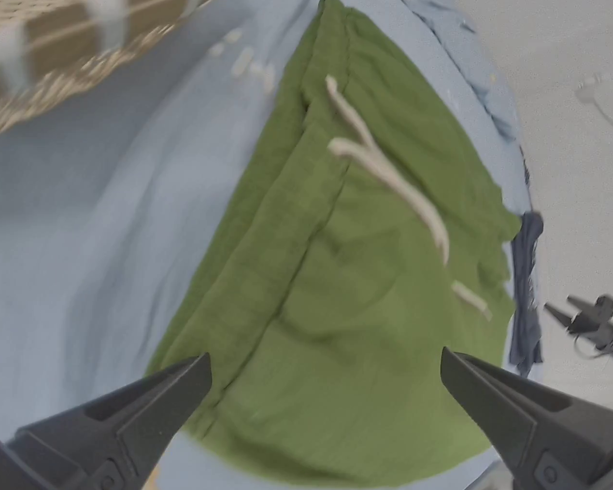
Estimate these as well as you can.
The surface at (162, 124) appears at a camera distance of 10.6 cm.
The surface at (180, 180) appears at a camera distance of 11.2 cm.
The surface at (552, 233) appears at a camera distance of 69.5 cm.
